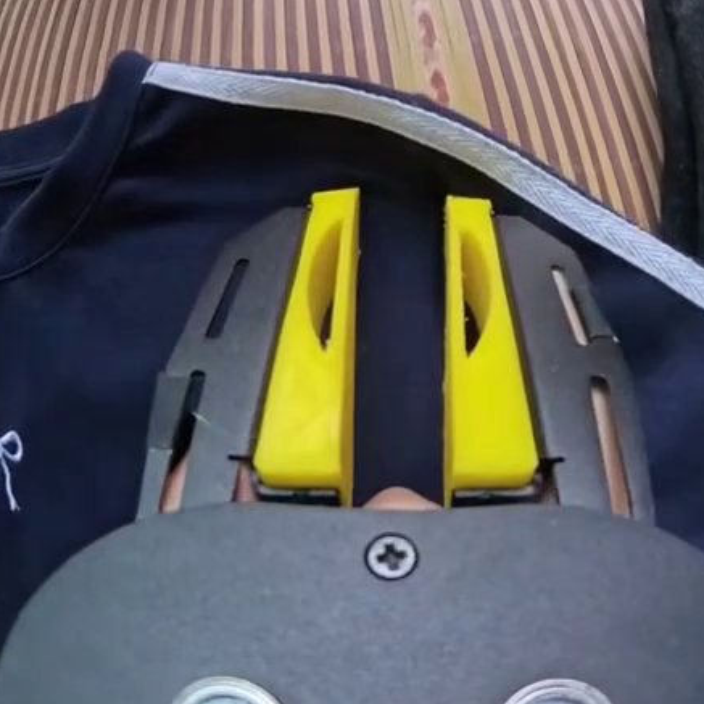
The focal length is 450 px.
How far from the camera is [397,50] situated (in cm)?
18.5

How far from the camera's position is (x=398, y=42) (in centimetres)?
18.4

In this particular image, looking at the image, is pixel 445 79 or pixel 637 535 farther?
pixel 445 79

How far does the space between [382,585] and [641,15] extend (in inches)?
11.40

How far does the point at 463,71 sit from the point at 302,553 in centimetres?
21.0

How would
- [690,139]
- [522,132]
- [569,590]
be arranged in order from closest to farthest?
[569,590], [690,139], [522,132]

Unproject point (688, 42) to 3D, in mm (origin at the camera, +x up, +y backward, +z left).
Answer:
(120, -122, -142)

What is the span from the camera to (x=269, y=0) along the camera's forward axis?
0.621 ft

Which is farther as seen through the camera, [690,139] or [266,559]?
[690,139]

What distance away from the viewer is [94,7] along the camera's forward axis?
0.196 metres

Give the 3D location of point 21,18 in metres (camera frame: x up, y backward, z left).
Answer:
(0.193, -0.197, 0.231)

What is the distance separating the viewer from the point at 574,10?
0.174 metres

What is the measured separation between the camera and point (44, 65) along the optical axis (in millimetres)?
197

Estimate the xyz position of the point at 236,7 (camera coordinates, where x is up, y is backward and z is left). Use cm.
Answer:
(17.9, -19.1, 7.0)

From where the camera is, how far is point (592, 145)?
176 millimetres

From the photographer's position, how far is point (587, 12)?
173 mm

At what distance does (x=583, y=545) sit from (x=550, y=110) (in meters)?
0.198

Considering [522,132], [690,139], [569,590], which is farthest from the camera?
[522,132]

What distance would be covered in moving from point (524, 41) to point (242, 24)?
0.151 metres

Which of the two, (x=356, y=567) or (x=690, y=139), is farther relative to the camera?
(x=690, y=139)

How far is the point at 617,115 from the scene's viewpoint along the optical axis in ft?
0.569

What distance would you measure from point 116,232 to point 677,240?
232 millimetres
